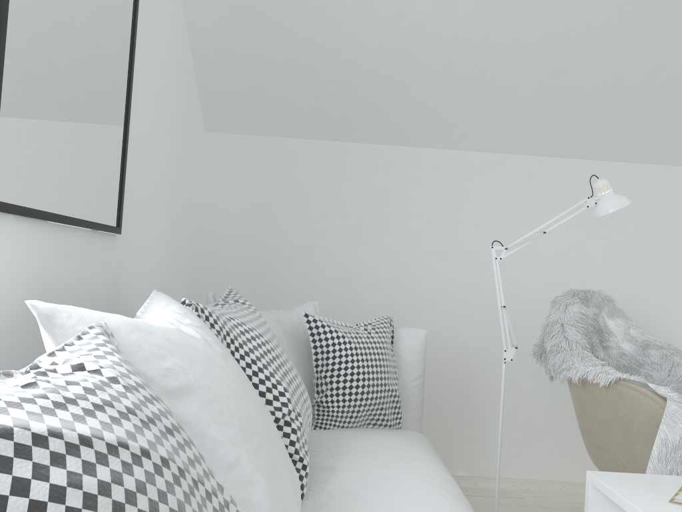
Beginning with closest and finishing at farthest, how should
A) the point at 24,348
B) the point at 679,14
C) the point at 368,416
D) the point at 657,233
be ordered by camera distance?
the point at 24,348, the point at 368,416, the point at 679,14, the point at 657,233

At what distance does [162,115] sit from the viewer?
2.19 m

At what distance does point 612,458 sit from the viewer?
2000 millimetres

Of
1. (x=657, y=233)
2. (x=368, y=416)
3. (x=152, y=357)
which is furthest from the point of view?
(x=657, y=233)

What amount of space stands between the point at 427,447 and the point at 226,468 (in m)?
1.16

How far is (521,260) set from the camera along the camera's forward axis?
299 centimetres

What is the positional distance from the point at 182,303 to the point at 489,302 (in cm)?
200

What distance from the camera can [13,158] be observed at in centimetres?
116

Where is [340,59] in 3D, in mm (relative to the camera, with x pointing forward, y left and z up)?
(2554, 4, 848)

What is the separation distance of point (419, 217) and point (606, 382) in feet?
4.29

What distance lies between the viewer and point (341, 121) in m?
2.85

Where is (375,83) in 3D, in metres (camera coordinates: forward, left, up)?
(2.65, -0.15, 0.78)

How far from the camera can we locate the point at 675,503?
1275 millimetres

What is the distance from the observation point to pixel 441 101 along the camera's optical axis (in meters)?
2.73

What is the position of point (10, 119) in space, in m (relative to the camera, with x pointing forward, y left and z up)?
(1.14, 0.64, 0.26)

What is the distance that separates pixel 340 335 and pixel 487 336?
4.09ft

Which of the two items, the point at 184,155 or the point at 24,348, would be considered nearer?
the point at 24,348

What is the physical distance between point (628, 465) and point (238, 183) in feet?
6.75

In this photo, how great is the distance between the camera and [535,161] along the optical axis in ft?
9.85

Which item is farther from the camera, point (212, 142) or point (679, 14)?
point (212, 142)

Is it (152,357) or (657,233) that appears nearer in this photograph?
(152,357)

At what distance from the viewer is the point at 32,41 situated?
1.20m

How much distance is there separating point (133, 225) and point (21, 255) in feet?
2.34
